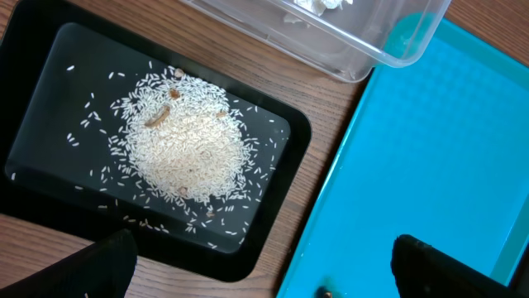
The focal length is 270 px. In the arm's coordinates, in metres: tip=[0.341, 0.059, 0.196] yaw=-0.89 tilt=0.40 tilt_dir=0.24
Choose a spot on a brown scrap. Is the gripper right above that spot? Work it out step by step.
Brown scrap: at (154, 121)
Where the gripper would land: (231, 163)
Gap right in the picture ≈ -0.077 m
Gap up in the picture ≈ 0.045 m
Picture right, in the arm's axes = (cos(yaw), sin(yaw)) = (cos(-0.89), sin(-0.89)) = (0.629, -0.777)
Picture up, in the arm's axes = (-sin(yaw), cos(yaw)) = (0.777, 0.629)
Move = gap right × picture right + gap up × picture up = -0.077 × (0.629, -0.777) + 0.045 × (0.777, 0.629) = (-0.013, 0.088) m
New position = tip + move = (0.341, 0.059) + (-0.013, 0.088) = (0.328, 0.147) m
Distance to move = √((-0.013)² + 0.088²) = 0.089 m
Lined up (within 0.02 m)? 0.089 ≥ 0.02, so no
